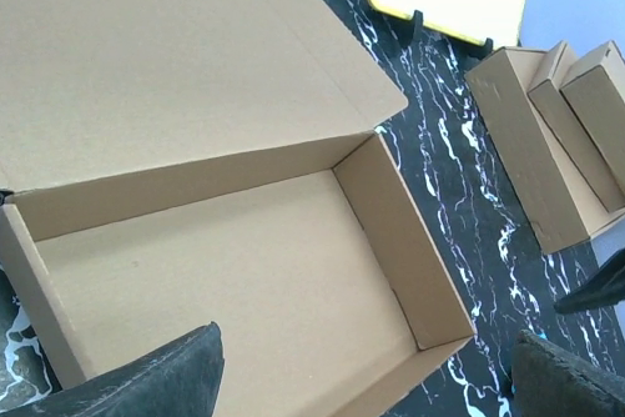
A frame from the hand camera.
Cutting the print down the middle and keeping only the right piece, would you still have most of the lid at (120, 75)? no
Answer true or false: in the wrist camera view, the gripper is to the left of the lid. false
